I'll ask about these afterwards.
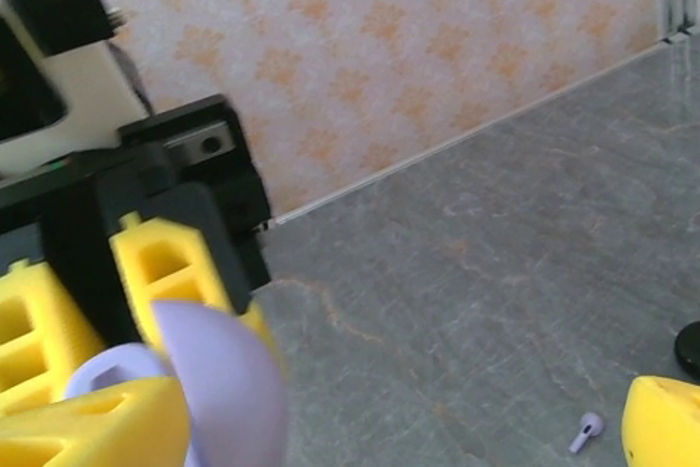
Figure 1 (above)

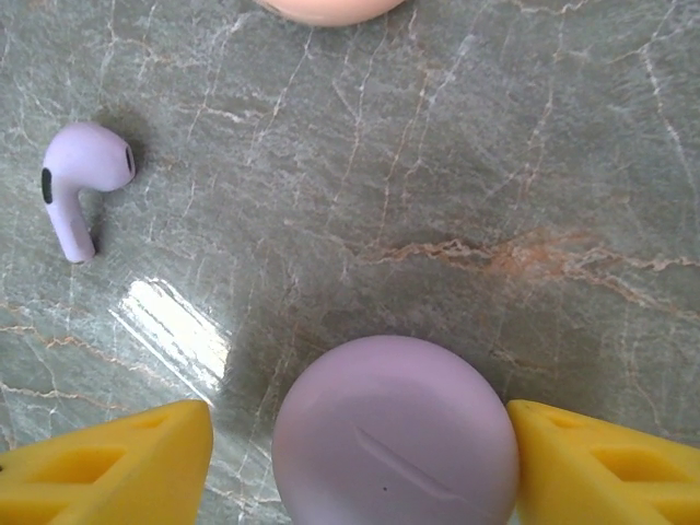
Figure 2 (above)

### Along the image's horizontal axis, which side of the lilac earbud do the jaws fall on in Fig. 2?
right

